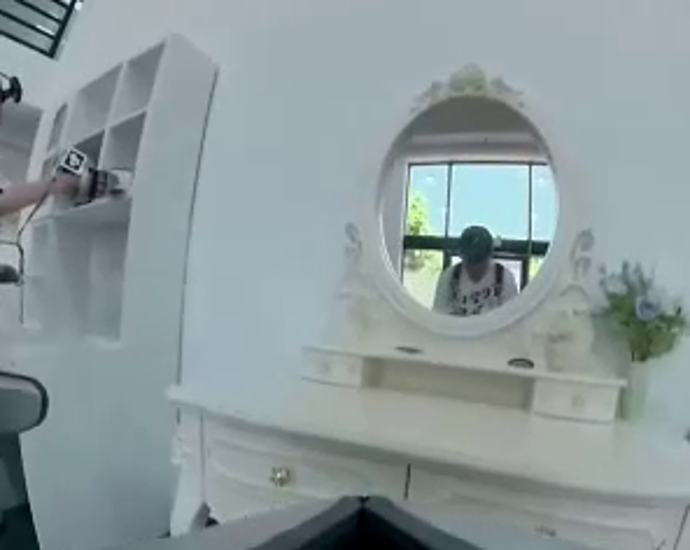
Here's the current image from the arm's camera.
Q: How far off is the point at <311, 488> from whoever took this picture? (Unit: millimetres) Roughly is fine.
A: 511 millimetres
Q: whats closer to the camera the point at <504, 234> or the point at <227, 357>
A: the point at <504, 234>
Q: Farther one, the point at <96, 199> or the small potted plant?
A: the point at <96, 199>
